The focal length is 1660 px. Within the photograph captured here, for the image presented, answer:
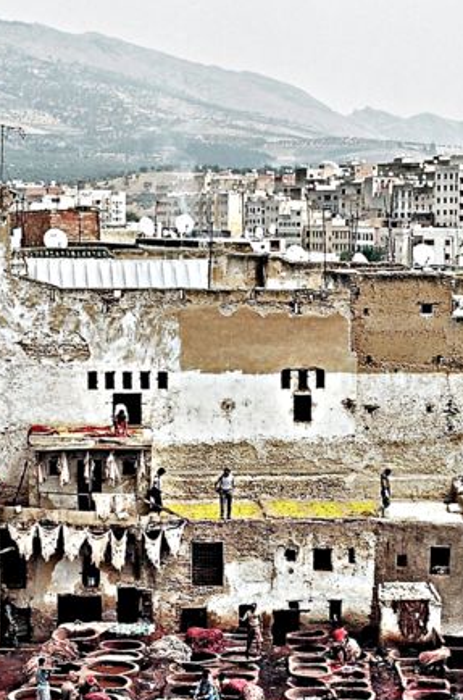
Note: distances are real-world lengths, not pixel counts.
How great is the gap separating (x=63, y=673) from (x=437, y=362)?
50.8 feet

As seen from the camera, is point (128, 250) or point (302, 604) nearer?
point (302, 604)

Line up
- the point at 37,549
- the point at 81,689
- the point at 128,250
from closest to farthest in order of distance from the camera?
the point at 81,689 → the point at 37,549 → the point at 128,250

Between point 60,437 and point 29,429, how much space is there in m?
2.17

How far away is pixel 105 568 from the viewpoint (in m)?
42.3

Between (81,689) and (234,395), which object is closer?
(81,689)

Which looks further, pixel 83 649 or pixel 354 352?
pixel 354 352

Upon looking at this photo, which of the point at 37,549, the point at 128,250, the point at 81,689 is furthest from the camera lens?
the point at 128,250

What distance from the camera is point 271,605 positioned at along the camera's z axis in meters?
42.5

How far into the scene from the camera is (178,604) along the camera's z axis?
42.4 m

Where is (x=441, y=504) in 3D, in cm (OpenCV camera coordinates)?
(583, 428, 4586)

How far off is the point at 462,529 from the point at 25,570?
11311mm

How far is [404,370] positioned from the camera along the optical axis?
1861 inches

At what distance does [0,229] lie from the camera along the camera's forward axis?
45.2 meters

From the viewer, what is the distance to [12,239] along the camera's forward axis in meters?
46.6

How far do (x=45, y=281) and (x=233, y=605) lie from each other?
11.6 meters

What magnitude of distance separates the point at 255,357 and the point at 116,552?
7.82 m

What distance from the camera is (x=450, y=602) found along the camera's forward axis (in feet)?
140

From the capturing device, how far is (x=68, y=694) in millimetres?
34417

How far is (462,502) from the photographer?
147 feet

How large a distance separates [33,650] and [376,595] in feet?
28.8

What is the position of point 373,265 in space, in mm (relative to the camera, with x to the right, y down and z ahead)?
(5051, -3012, 58958)

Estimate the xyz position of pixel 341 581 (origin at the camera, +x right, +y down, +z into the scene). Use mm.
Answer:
(2827, 5968, 42527)
